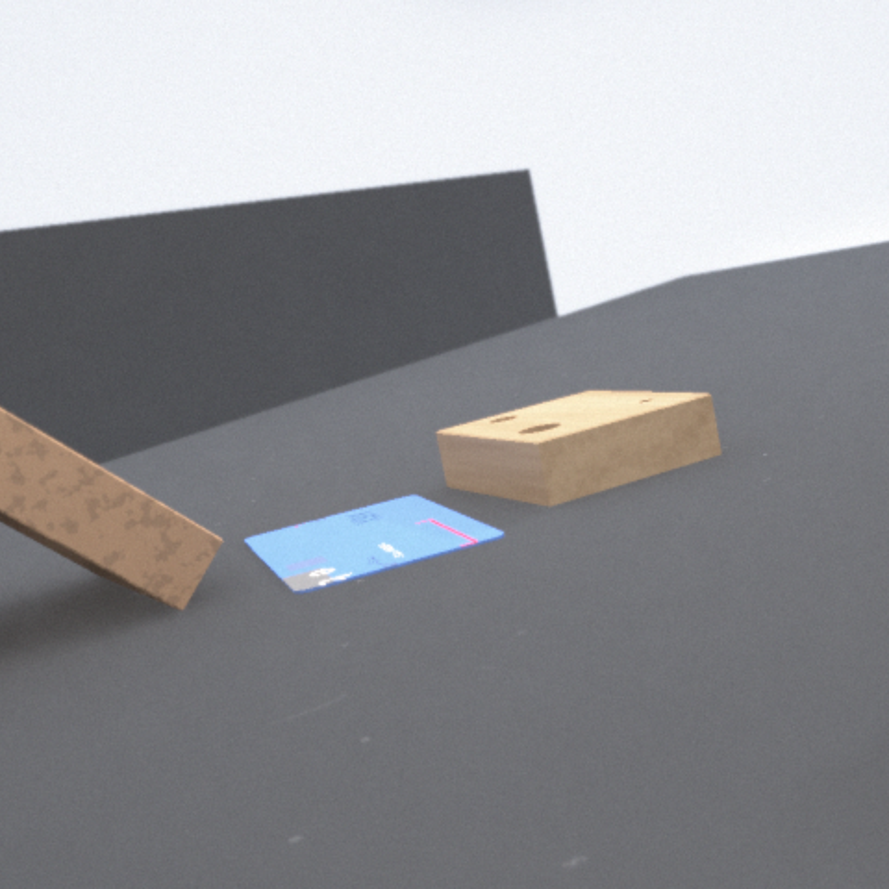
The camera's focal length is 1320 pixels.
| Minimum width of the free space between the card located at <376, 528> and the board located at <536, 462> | 1.2 cm |
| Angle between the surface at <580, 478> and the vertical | 0° |
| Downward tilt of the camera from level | 8° |
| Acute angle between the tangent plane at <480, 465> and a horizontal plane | 90° |
